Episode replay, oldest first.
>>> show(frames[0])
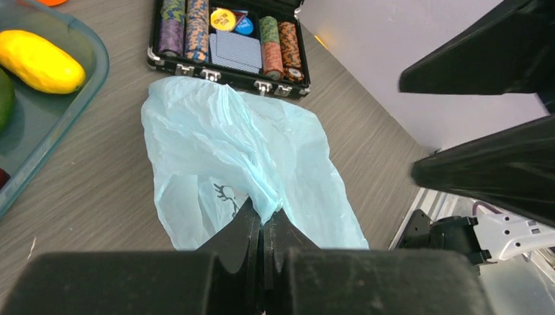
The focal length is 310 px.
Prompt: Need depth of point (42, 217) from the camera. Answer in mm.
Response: 361

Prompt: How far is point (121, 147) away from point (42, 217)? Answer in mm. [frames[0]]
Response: 130

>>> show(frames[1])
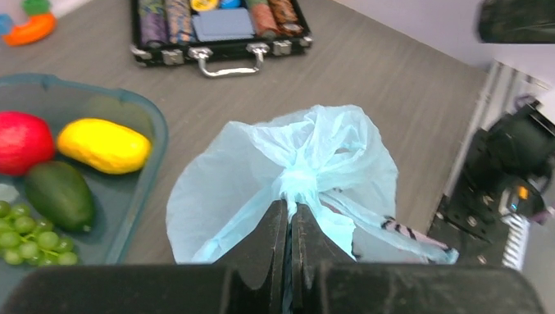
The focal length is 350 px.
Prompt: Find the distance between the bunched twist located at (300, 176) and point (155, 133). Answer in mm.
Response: 316

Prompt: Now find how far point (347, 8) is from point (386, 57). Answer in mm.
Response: 157

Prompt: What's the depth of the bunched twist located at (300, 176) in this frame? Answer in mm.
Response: 154

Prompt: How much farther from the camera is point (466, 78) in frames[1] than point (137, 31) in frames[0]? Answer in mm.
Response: 130

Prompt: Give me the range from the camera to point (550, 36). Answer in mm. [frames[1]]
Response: 96

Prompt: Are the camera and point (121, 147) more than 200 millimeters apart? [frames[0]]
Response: Yes.

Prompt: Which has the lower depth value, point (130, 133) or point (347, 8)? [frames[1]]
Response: point (130, 133)

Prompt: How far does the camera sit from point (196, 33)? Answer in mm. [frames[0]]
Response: 531

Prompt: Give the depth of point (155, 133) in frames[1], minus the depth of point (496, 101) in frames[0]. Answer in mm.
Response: -208

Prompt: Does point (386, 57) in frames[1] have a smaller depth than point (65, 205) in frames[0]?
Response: No.

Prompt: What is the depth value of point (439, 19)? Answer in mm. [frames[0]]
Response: 612

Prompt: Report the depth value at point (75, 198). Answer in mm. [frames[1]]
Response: 407

